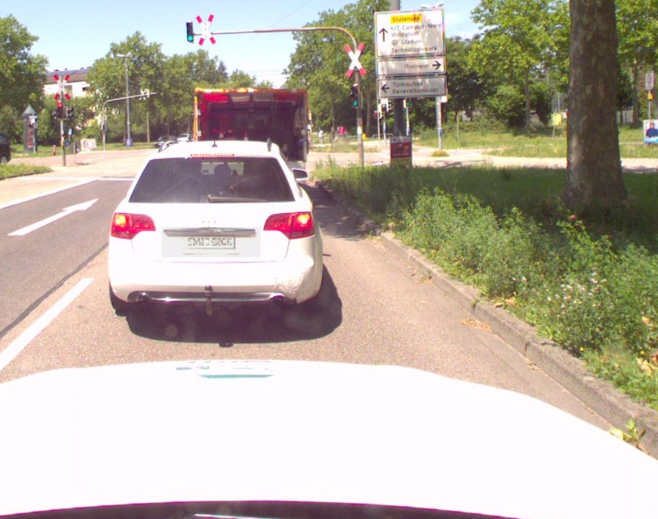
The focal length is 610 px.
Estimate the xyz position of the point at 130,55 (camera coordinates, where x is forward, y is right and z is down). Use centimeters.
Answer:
(6635, -2333, -2310)

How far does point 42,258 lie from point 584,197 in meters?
6.84

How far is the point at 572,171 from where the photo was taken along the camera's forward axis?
8634 millimetres

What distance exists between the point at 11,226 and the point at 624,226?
8.59m

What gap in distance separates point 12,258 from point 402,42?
14.1 meters

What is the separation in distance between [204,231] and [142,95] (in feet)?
250

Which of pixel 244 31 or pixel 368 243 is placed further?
pixel 244 31

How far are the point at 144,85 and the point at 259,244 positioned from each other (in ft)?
238

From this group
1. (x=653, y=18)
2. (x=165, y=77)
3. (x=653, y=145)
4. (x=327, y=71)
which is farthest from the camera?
(x=165, y=77)

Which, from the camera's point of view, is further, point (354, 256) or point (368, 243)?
point (368, 243)

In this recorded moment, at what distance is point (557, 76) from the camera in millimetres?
62058

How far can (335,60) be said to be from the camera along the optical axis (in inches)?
2483

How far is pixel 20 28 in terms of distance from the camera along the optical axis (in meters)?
64.5

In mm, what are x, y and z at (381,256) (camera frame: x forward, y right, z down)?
(7576, 556, -63)

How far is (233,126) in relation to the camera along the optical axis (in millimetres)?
14674

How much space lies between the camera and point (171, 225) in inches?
173

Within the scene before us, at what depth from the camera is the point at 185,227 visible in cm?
439

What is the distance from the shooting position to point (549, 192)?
9.12m

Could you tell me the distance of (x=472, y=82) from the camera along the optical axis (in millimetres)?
62332

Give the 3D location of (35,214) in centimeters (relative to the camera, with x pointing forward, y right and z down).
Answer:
(1097, -560, -76)

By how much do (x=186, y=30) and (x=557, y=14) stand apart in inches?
1478

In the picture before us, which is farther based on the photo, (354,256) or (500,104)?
(500,104)

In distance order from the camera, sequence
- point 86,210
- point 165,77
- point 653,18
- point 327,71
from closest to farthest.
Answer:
point 86,210 < point 653,18 < point 327,71 < point 165,77
